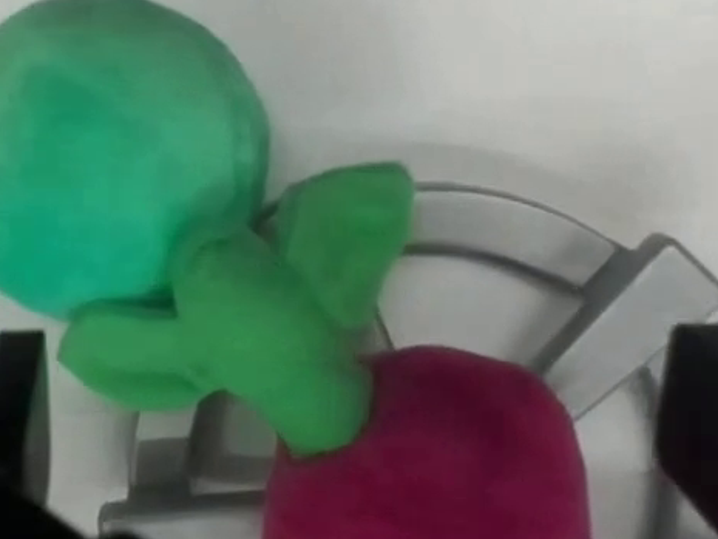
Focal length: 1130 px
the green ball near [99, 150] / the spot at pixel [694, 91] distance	14.5cm
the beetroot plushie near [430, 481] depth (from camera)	20.9cm
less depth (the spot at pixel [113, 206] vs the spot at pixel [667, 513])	The spot at pixel [113, 206]
